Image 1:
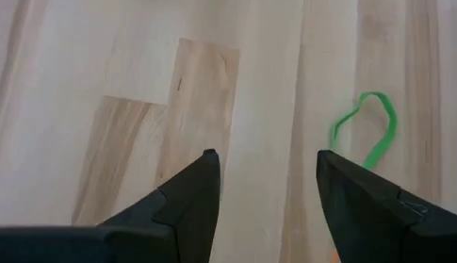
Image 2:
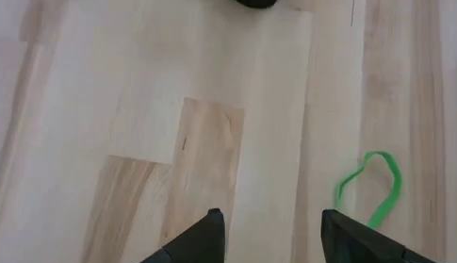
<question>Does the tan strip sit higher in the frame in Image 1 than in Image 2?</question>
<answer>Yes</answer>
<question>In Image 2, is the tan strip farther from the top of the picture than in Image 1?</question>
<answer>Yes</answer>
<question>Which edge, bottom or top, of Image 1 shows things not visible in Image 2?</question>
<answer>Bottom</answer>
